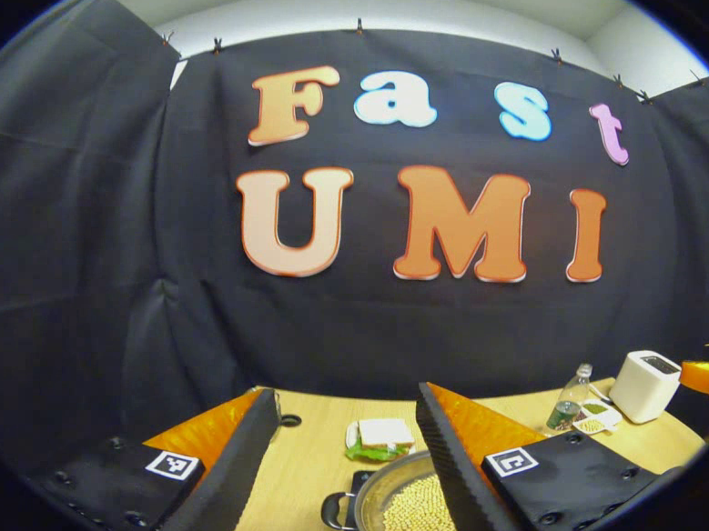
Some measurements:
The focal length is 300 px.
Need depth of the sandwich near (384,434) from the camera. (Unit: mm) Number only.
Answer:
476
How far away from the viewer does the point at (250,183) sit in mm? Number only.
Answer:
741
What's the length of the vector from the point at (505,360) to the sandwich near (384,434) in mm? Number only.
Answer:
423
